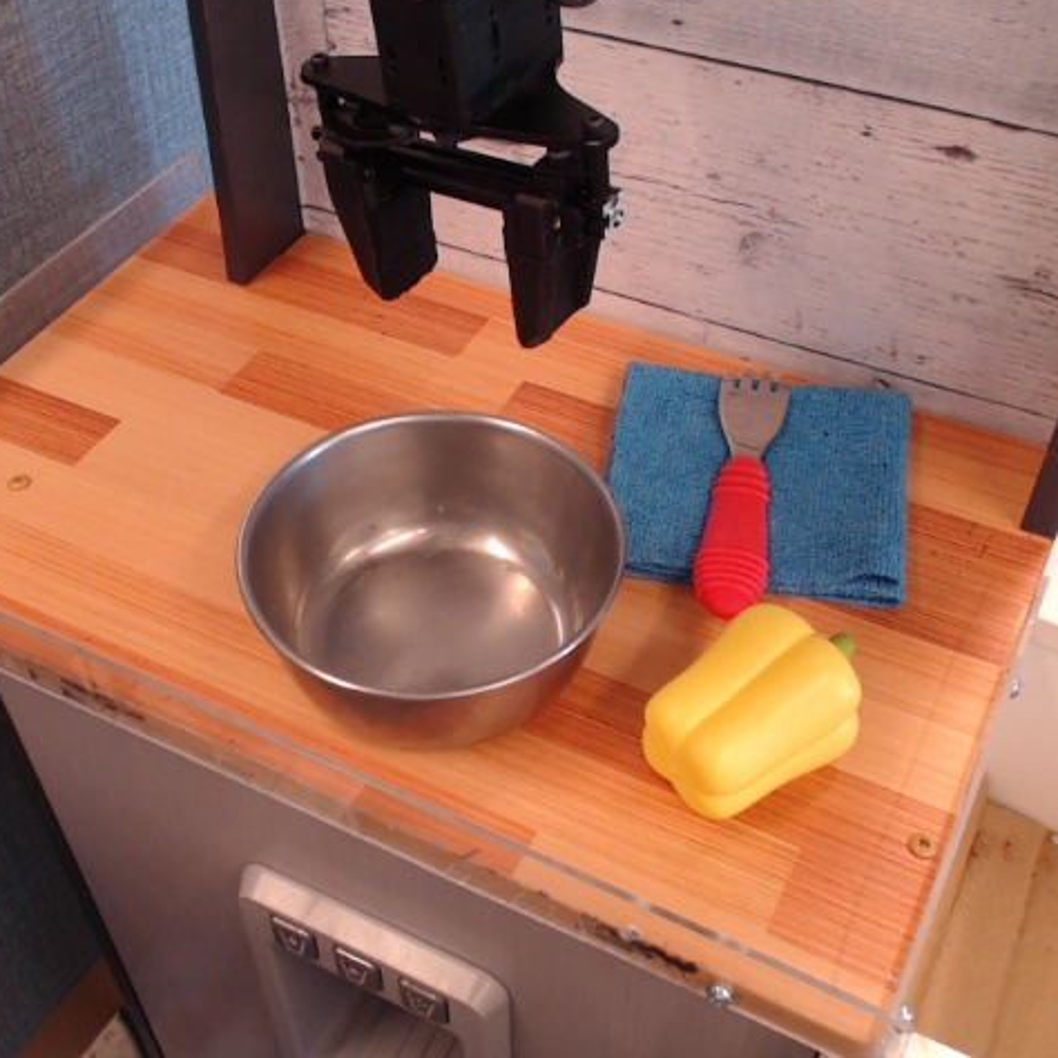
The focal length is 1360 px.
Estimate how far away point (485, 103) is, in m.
0.352
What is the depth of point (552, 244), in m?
0.354
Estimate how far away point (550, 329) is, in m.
0.377
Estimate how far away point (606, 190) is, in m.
0.352
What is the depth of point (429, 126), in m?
0.353
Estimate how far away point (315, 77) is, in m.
0.378
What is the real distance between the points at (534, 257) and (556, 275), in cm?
0.8
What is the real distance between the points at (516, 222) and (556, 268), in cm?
1.6
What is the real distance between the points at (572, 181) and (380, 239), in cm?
7.3
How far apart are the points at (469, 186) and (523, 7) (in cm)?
4.8
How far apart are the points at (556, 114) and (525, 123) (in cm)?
0.9
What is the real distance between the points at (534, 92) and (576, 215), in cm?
3.5
